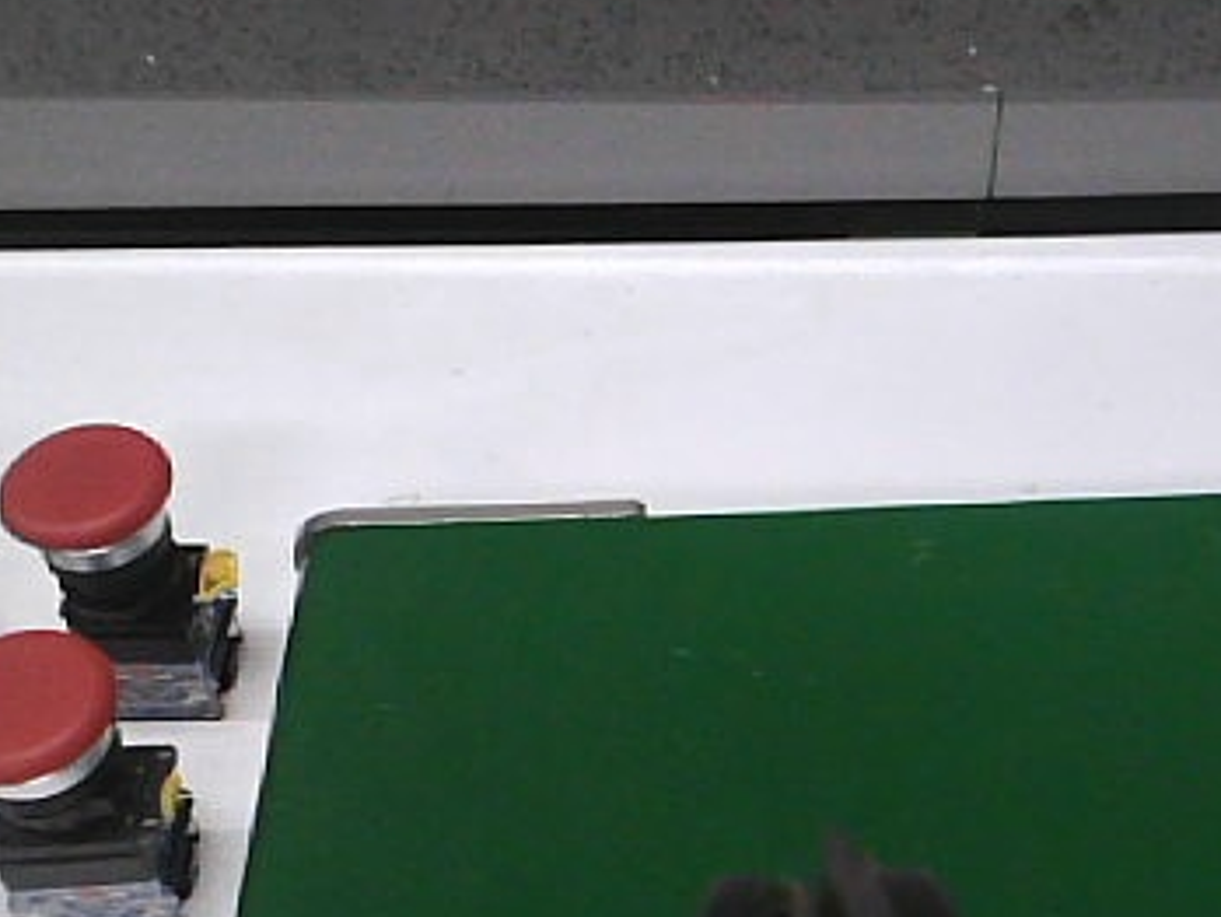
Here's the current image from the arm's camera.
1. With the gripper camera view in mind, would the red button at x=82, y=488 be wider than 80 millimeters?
no
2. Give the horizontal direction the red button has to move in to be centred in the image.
right
